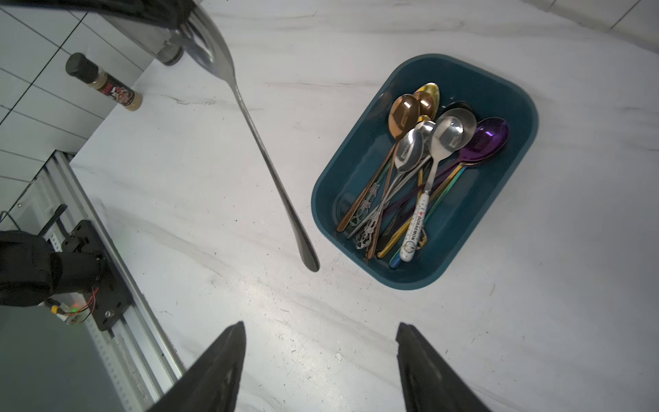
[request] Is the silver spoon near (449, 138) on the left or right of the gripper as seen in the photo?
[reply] right
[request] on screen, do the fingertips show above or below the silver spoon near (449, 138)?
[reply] below
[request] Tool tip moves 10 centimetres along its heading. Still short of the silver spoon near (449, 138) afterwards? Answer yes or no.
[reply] yes
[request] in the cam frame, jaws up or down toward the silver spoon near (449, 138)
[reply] up
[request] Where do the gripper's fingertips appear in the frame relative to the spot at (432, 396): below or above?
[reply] above
